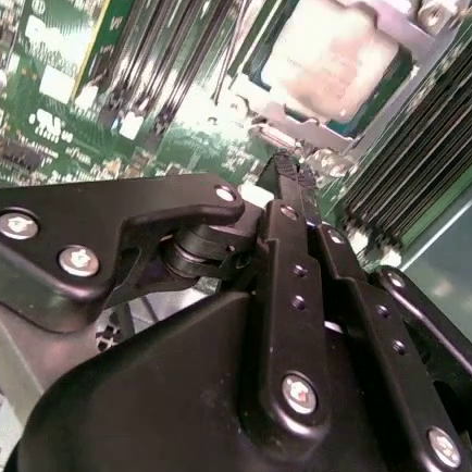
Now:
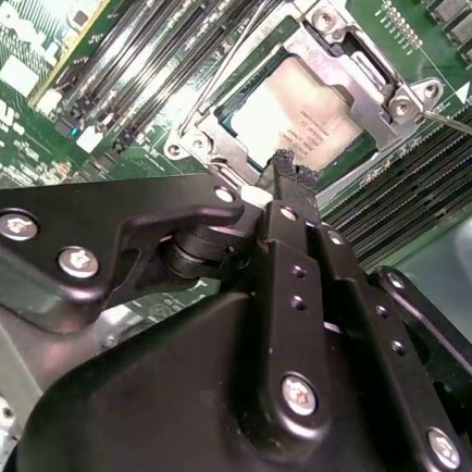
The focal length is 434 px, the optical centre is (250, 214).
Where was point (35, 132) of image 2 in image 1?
[82, 135]
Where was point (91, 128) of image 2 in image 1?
[131, 115]
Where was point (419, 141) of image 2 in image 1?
[461, 49]
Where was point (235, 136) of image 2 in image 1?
[269, 90]
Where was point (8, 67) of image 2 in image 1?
[46, 79]
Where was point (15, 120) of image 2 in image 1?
[63, 128]
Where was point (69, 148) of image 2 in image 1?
[115, 144]
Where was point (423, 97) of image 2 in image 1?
out of view
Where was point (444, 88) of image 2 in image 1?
out of view
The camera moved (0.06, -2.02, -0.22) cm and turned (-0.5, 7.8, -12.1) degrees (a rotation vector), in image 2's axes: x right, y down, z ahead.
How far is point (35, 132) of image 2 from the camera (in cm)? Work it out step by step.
Match in image 1: (82, 135)
Lens distortion: small
Without the rotation = (82, 135) rotated by (0.5, -7.8, 12.1) degrees = (33, 84)
Shift in y = 84 − 132 = -48 px
Pixels from centre = 84 − 214 = -130 px
Depth = (focal length × move down − pixels from centre × move ahead) ÷ shift = (434 × (-2.02) − (-130) × (-0.22)) ÷ (-48) = (-876.68 − 28.6) ÷ (-48) = -905.28 ÷ (-48) = 18.9 cm
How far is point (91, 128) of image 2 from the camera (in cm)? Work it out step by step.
Match in image 1: (131, 115)
Lens distortion: small
Without the rotation = (131, 115) rotated by (0.5, -7.8, 12.1) degrees = (90, 76)
Shift in y = 76 − 128 = -52 px
Pixels from centre = 76 − 214 = -138 px
Depth = (focal length × move down − pixels from centre × move ahead) ÷ shift = (434 × (-2.02) − (-138) × (-0.22)) ÷ (-52) = (-876.68 − 30.36) ÷ (-52) = -907.04 ÷ (-52) = 17.4 cm
